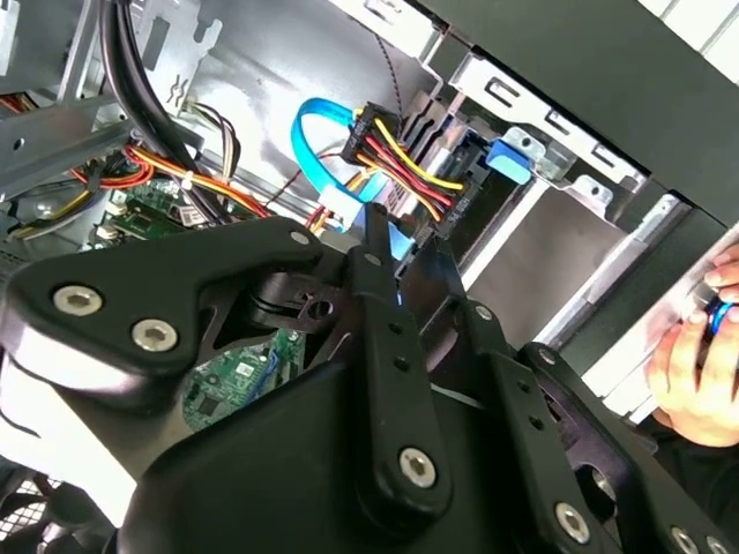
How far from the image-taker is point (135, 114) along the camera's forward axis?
200mm

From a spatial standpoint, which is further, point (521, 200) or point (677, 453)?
point (677, 453)

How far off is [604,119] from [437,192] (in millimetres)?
61

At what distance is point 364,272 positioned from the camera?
0.116 m

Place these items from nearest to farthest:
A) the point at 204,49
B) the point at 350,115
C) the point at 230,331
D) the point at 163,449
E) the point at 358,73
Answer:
the point at 163,449
the point at 230,331
the point at 350,115
the point at 204,49
the point at 358,73

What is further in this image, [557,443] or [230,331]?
[230,331]

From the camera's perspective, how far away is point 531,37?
13.8cm

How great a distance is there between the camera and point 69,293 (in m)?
0.066

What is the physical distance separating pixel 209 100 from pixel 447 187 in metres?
0.206

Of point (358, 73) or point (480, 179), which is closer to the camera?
point (480, 179)

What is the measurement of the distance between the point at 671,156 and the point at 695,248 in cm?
4.0

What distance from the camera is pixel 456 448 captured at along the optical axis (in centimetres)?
8.1

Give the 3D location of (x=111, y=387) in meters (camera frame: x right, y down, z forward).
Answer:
(-0.036, 0.016, 0.063)

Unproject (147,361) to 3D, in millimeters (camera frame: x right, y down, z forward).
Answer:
(-31, 12, 63)

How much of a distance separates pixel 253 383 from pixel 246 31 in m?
0.272

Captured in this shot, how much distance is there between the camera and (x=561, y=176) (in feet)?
0.579

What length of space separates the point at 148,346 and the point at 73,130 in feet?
0.684

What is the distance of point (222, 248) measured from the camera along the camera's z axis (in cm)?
9.3

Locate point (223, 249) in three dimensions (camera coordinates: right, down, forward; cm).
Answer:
(-3.0, -0.5, 9.3)

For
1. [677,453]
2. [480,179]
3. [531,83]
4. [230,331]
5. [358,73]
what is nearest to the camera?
[230,331]

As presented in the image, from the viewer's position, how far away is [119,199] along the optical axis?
31.5cm

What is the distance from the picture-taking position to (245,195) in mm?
243

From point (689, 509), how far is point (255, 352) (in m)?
0.333
